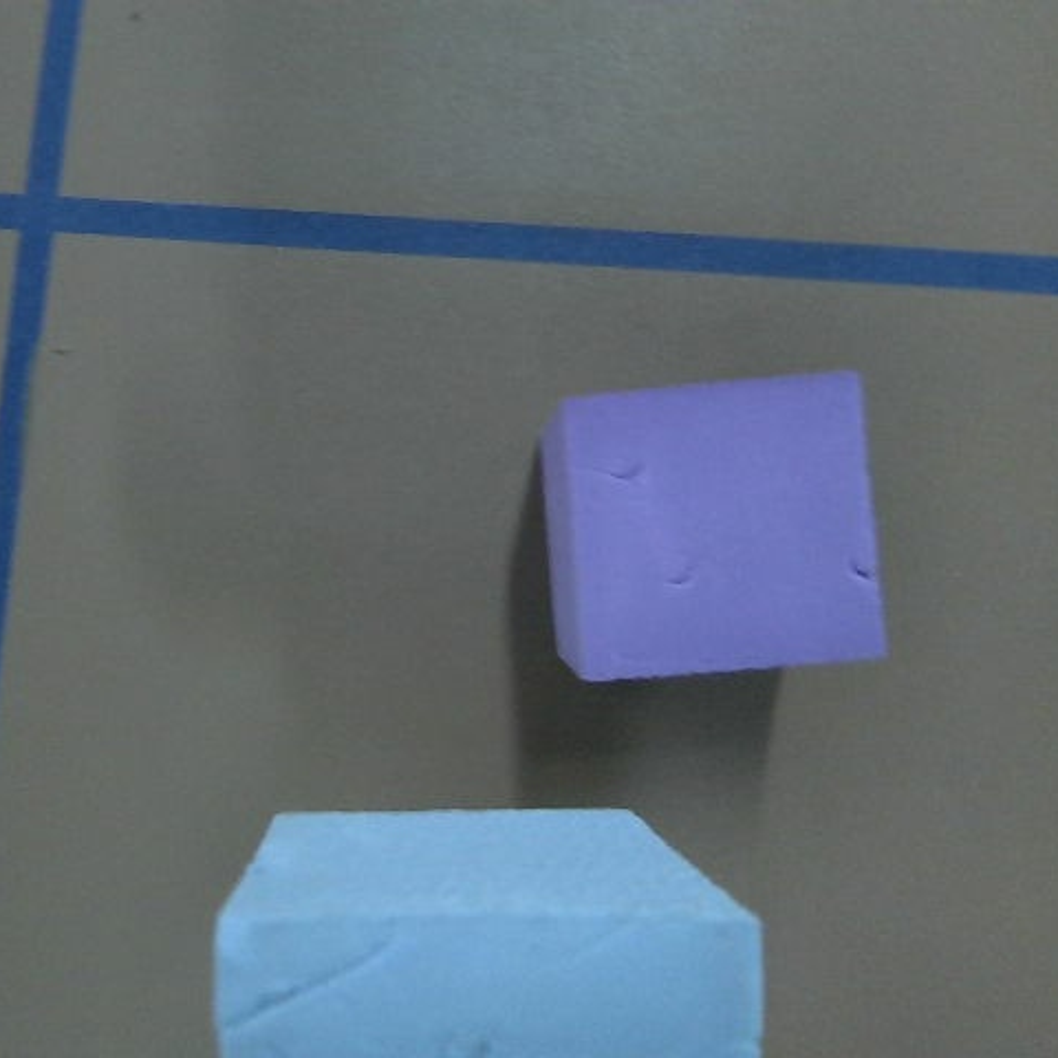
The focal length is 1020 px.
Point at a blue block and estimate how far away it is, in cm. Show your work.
Pixel: (490, 937)
Endpoints: (217, 933), (761, 933)
Apparent span = 761 - 217 = 544 px
Actual span ≈ 6.0 cm
Depth = focal length × actual span / apparent span = 1020 × 6.0 / 544 = 11.2 cm
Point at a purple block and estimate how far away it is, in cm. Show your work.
Pixel: (713, 527)
Endpoints: (547, 542), (872, 514)
Apparent span = √((872 - 547)² + (542 - 514)²) = 326 px
Actual span ≈ 6.6 cm
Depth = focal length × actual span / apparent span = 1020 × 6.6 / 326 = 20.7 cm
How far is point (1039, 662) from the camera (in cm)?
26.2
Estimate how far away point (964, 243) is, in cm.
26.5
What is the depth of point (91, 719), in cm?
27.9
